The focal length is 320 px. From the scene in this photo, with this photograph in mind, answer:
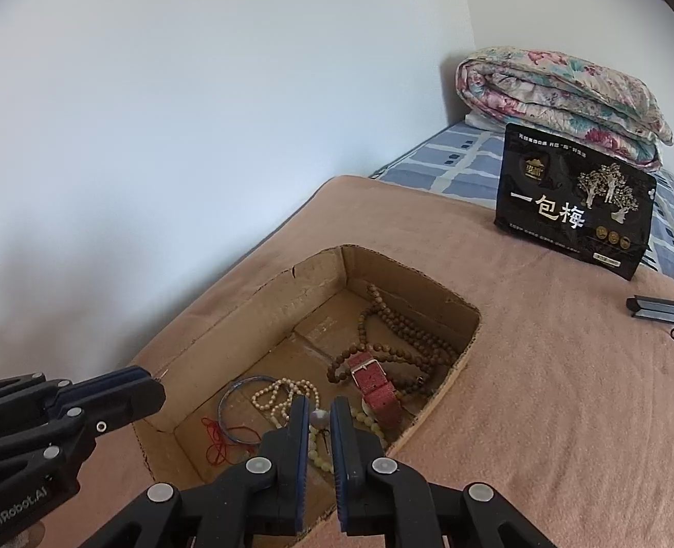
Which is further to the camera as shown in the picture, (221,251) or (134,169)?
(221,251)

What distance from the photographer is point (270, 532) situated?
55 mm

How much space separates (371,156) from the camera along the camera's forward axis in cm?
66.1

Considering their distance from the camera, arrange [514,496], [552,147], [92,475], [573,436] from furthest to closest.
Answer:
[552,147], [92,475], [573,436], [514,496]

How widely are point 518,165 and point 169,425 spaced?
500 millimetres

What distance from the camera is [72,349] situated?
271mm

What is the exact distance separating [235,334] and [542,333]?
0.30 metres

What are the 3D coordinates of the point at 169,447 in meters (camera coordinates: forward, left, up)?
(0.209, 0.141, -0.142)

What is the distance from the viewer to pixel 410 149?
78.6 centimetres

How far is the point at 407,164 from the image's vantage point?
0.69 metres

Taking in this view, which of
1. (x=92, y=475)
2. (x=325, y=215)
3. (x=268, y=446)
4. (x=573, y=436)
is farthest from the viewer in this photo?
(x=325, y=215)

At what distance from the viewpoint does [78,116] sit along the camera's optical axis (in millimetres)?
217

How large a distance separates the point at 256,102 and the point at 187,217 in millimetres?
193

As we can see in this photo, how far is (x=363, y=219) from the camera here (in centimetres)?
47.0

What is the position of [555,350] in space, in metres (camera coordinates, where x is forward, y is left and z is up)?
(0.254, -0.220, -0.066)

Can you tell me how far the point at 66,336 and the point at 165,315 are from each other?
0.464 ft

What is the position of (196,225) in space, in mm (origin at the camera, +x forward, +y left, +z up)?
(383, 182, 69)

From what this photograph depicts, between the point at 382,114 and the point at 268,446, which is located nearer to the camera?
the point at 268,446

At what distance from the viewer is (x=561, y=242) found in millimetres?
349

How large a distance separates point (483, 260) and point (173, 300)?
40.5 centimetres

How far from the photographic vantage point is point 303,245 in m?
0.44

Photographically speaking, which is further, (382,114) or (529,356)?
(382,114)

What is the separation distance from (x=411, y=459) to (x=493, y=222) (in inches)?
13.66
